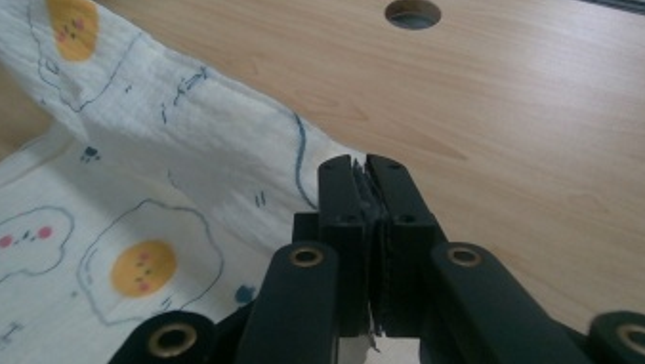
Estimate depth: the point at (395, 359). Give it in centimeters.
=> 20
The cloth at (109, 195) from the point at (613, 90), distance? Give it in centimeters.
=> 36
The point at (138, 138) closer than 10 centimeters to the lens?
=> no
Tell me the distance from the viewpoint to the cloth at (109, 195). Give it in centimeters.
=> 27
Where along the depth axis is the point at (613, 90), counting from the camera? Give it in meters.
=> 0.30
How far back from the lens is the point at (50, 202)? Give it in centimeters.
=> 27
